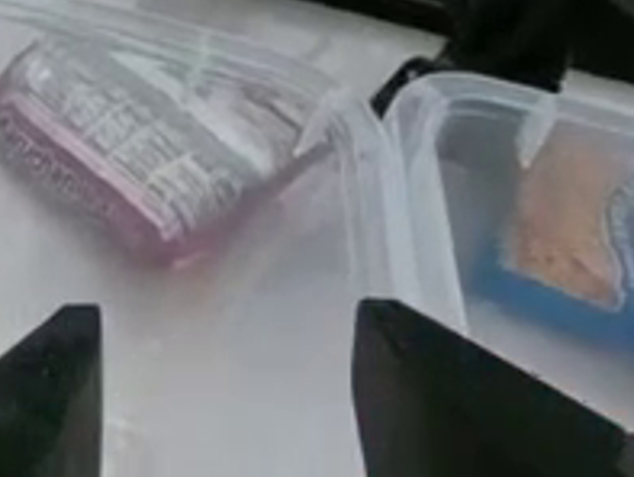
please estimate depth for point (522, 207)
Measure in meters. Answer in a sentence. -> Point (522, 207) sits 0.323 meters from the camera.
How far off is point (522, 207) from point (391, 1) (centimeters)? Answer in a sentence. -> The direct distance between point (391, 1) and point (522, 207) works out to 29.8 centimeters.
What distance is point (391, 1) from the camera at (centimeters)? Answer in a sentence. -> The estimated depth of point (391, 1) from the camera is 59.3 centimeters.
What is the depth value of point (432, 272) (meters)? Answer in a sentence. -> The depth of point (432, 272) is 0.238 meters.
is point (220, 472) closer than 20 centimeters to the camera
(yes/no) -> No.
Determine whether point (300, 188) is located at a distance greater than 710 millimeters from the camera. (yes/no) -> No.
